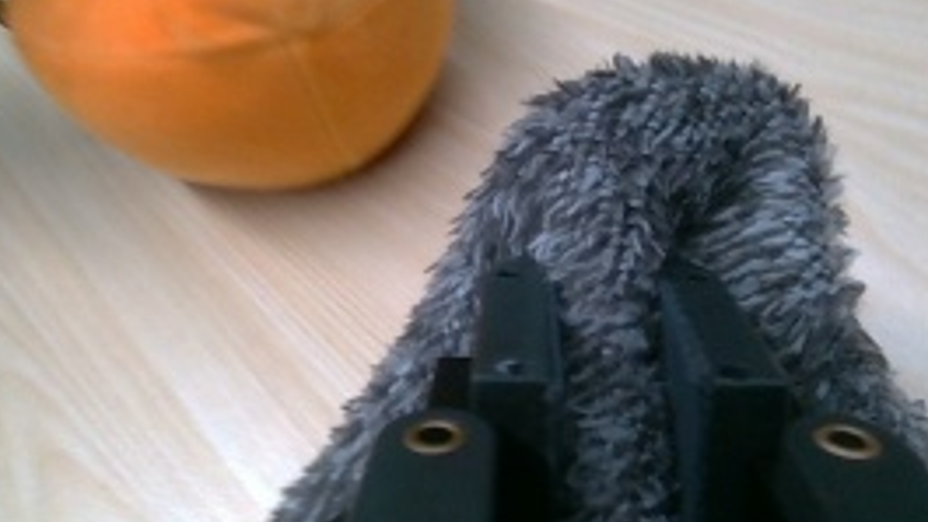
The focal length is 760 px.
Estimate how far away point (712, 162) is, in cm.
10.7
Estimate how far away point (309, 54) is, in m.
0.20
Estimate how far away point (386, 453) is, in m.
0.07
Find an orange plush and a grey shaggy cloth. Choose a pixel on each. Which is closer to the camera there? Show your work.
Orange plush: at (229, 33), depth ~ 18.8 cm
Grey shaggy cloth: at (663, 159), depth ~ 10.3 cm
Comparison: 10.3 < 18.8
Answer: grey shaggy cloth
